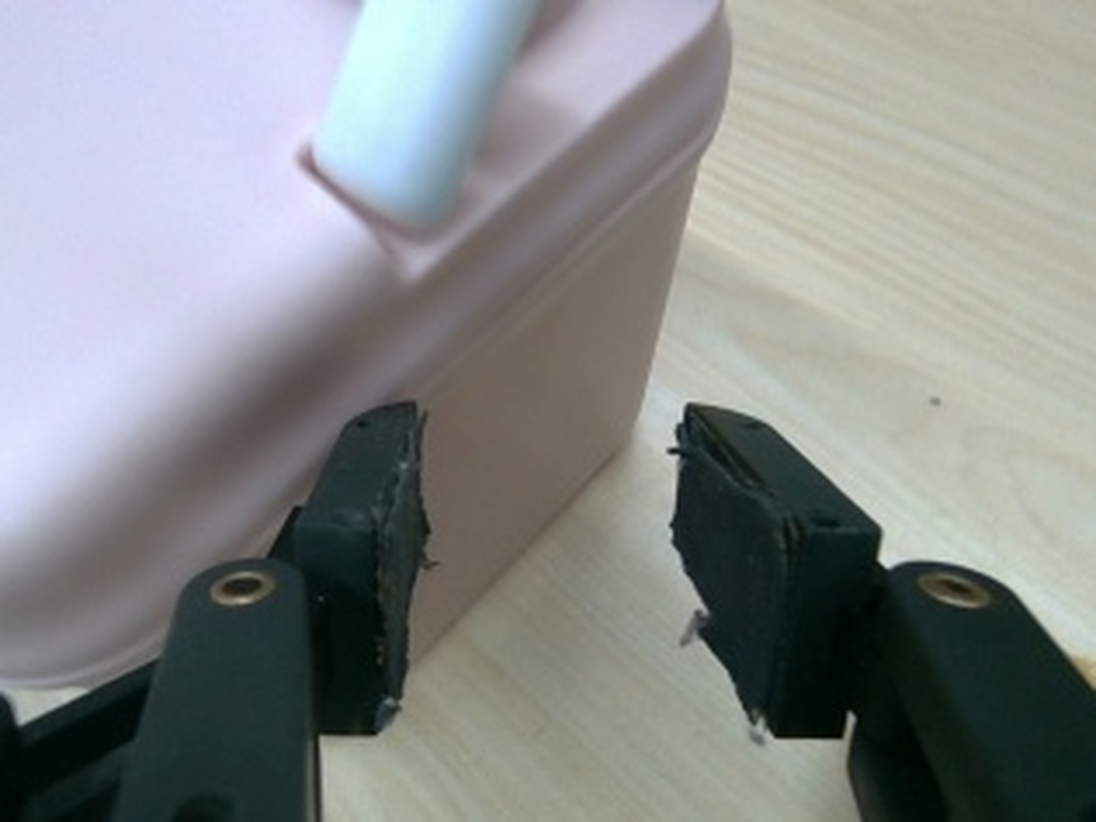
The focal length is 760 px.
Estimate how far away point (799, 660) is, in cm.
7.3
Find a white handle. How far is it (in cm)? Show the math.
Pixel: (431, 50)
Edges: (344, 60), (488, 121)
Size in the image = √((488 − 344)² + (121 − 60)²) = 156 px
Actual size ≈ 2.0 cm
Depth = focal length × actual size ÷ size in the image = 760 × 2.0 ÷ 156 = 9.7 cm
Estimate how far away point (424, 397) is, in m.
0.105
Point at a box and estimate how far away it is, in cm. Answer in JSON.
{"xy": [84, 313], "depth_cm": 10.0}
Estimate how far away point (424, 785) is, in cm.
19.8
